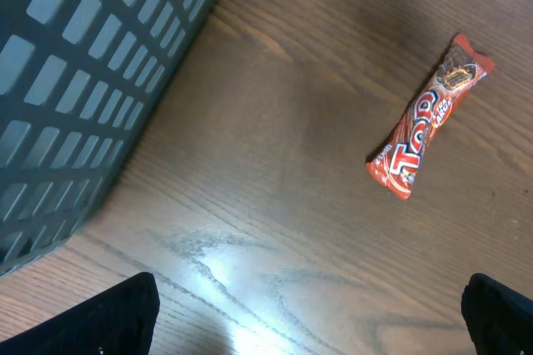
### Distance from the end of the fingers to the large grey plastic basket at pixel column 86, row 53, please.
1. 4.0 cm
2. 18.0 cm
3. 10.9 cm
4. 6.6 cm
2.

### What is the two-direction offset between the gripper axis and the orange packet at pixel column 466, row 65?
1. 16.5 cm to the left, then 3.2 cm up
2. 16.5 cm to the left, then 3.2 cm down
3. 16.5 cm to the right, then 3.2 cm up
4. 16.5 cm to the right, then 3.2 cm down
3.

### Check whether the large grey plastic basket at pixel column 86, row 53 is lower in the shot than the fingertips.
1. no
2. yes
1.

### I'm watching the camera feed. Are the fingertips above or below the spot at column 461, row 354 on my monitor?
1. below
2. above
2.

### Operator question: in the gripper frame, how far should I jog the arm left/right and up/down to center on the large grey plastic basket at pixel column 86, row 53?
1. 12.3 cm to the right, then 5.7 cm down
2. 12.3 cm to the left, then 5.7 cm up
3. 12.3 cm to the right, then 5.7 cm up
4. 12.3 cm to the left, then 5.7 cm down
2.

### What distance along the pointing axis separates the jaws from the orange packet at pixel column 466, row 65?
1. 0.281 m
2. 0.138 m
1.

